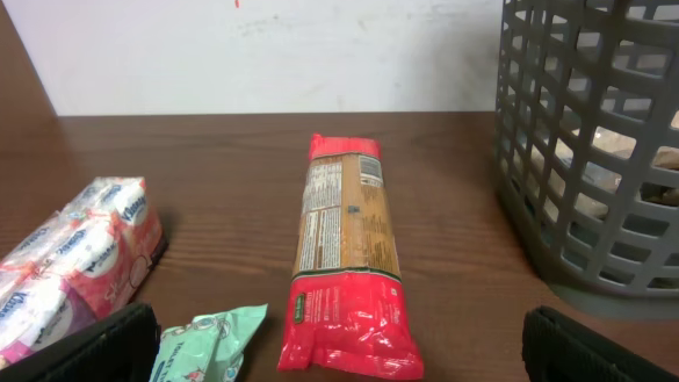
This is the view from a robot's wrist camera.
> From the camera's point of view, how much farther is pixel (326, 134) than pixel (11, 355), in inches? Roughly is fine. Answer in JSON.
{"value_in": 14}
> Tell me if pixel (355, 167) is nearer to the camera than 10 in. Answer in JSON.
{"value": false}
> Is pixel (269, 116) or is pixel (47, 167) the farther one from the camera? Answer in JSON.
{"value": "pixel (269, 116)"}
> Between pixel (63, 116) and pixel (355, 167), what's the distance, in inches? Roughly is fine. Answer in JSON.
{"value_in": 22}
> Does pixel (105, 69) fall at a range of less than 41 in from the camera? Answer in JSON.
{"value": true}
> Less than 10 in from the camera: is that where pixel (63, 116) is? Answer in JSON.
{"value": false}
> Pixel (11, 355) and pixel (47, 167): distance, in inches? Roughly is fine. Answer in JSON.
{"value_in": 15}
